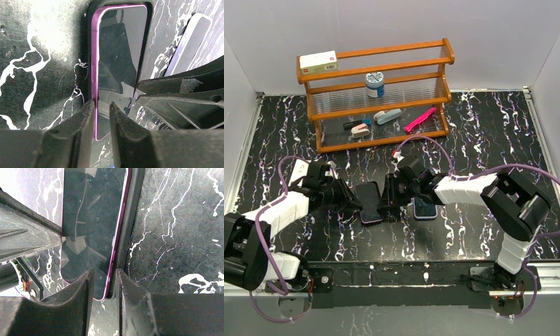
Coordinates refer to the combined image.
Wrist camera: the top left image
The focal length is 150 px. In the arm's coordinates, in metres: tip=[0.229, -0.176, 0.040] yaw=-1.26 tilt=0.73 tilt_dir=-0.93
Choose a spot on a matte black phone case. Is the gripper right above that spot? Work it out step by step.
Matte black phone case: at (89, 42)
Where the gripper would land: (88, 92)
Error right in the picture ≈ 0.003 m
Error up in the picture ≈ 0.056 m
Picture right, in the arm's axes = (cos(yaw), sin(yaw)) = (cos(-1.26), sin(-1.26)) = (0.306, -0.952)
Picture up, in the arm's axes = (-sin(yaw), cos(yaw)) = (0.952, 0.306)
Move = error right × picture right + error up × picture up = 0.003 × (0.306, -0.952) + 0.056 × (0.952, 0.306) = (0.054, 0.014) m
New position = tip + move = (0.229, -0.176) + (0.054, 0.014) = (0.283, -0.162) m
Distance to move = √(0.054² + 0.014²) = 0.056 m
Lined up (within 0.02 m)? 0.056 ≥ 0.02, so no
